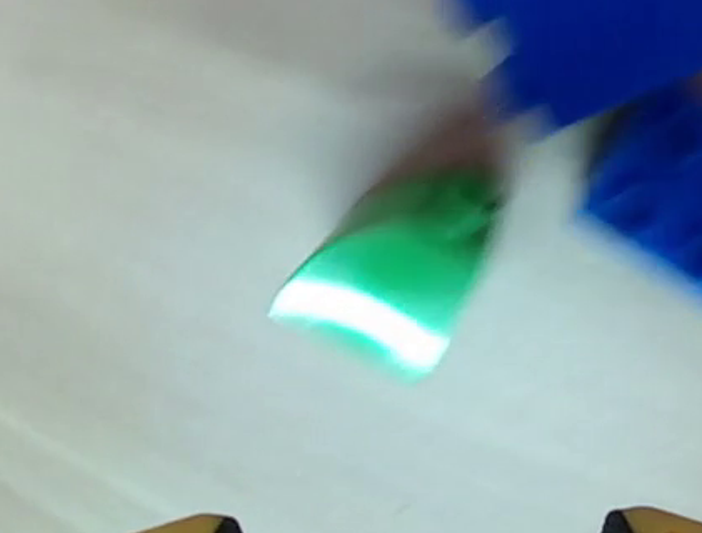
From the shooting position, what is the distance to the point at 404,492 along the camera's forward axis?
185 mm

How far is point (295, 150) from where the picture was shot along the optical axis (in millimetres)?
154

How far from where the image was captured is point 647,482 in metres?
0.161

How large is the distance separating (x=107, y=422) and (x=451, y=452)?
111 mm

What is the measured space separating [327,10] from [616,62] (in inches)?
2.57

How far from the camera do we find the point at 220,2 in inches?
5.71

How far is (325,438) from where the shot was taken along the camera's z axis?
18.5 cm

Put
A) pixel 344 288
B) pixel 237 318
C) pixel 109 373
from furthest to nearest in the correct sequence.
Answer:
pixel 109 373 → pixel 237 318 → pixel 344 288

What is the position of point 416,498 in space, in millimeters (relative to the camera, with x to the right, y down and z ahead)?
(17, 64, 185)

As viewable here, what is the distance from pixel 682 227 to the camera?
113mm

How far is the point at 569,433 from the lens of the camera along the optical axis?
0.531 ft

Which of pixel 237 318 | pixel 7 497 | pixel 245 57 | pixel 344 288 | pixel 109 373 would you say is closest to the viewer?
pixel 344 288

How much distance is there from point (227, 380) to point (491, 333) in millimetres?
74

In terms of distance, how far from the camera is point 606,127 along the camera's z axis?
131 millimetres

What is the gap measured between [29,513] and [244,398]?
0.150m

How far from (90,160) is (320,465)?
103 millimetres

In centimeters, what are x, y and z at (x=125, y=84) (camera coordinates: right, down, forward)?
(-5.6, -4.3, 16.1)

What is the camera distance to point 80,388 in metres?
0.212

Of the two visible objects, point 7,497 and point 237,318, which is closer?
point 237,318

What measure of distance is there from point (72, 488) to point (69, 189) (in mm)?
124

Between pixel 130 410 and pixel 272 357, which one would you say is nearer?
pixel 272 357

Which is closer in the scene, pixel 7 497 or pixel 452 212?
pixel 452 212

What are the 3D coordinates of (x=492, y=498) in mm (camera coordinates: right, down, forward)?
(37, 63, 177)
